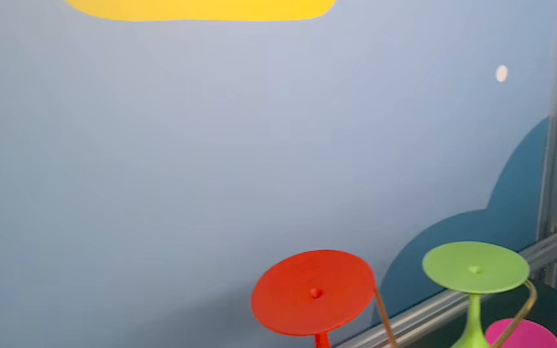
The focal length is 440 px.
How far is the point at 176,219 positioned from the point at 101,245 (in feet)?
0.21

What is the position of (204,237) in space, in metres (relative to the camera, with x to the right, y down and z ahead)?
(-0.068, 0.062, 0.509)

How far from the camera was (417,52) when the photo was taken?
1.778ft

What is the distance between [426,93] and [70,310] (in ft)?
1.46

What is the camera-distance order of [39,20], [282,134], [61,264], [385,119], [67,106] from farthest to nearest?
[385,119] > [282,134] > [61,264] > [67,106] > [39,20]

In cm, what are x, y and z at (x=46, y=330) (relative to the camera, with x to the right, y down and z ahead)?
(-19.3, 12.8, 47.8)

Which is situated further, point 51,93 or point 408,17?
point 408,17

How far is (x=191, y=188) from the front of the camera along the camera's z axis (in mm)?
487

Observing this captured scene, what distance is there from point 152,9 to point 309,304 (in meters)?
0.29

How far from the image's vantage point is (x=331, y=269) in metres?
0.29

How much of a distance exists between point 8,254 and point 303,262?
272 mm

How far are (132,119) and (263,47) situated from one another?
0.14m

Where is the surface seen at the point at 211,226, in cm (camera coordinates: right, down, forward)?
(-6.1, 5.1, 50.8)

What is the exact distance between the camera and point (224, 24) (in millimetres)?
448

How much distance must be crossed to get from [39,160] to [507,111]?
60.5cm

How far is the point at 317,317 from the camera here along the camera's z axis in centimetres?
24.9

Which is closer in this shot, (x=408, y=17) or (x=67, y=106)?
(x=67, y=106)

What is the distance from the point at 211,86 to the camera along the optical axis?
0.46m

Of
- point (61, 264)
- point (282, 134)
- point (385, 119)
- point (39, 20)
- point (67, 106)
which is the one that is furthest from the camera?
point (385, 119)

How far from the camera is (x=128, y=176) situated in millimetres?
460

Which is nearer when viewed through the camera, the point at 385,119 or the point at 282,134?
the point at 282,134

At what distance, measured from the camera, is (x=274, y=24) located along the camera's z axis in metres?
0.46

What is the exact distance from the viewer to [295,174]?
1.735 feet
